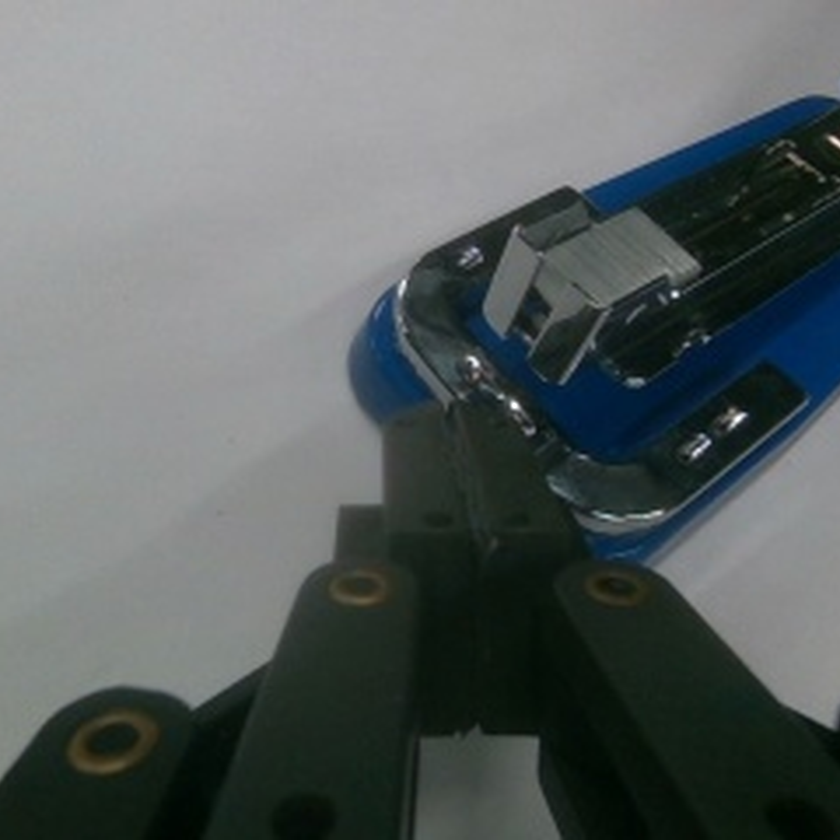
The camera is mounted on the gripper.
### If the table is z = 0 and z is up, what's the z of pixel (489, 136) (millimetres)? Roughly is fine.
0 millimeters.

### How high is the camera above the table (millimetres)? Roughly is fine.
103 millimeters.

